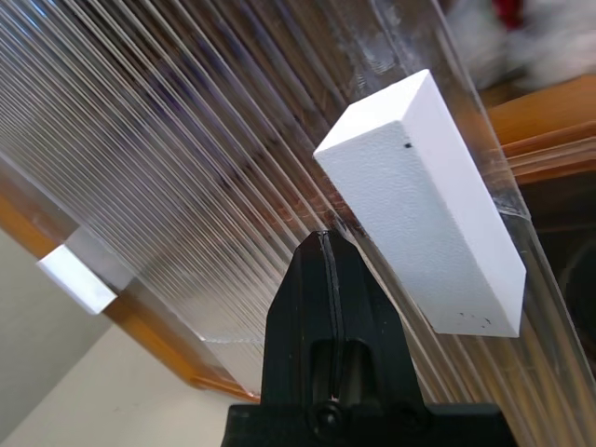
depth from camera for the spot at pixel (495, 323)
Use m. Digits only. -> 0.086
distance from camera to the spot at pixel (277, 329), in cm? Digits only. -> 7.3
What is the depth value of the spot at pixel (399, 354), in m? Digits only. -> 0.068
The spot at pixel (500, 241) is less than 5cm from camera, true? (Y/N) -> N
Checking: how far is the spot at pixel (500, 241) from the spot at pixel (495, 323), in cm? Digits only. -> 1.9
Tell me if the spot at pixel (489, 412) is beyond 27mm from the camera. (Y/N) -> Y
